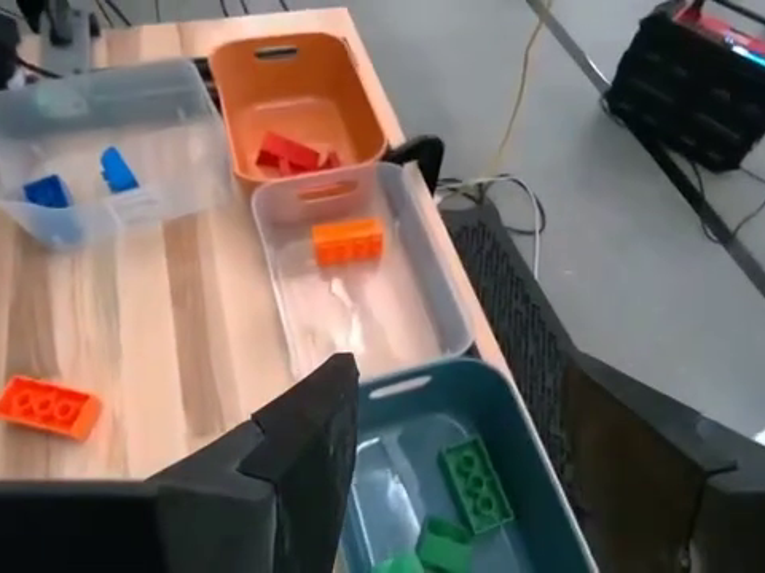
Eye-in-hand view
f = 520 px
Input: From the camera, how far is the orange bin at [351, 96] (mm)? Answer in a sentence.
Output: The orange bin at [351, 96] has a depth from the camera of 566mm.
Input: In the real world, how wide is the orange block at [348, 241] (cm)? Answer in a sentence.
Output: The orange block at [348, 241] is approximately 4cm in width.
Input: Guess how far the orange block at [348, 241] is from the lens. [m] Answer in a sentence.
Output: Seen from the camera, the orange block at [348, 241] lies at a depth of 0.48m.
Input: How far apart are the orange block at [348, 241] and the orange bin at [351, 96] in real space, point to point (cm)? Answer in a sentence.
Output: The orange block at [348, 241] and the orange bin at [351, 96] are 19cm apart.
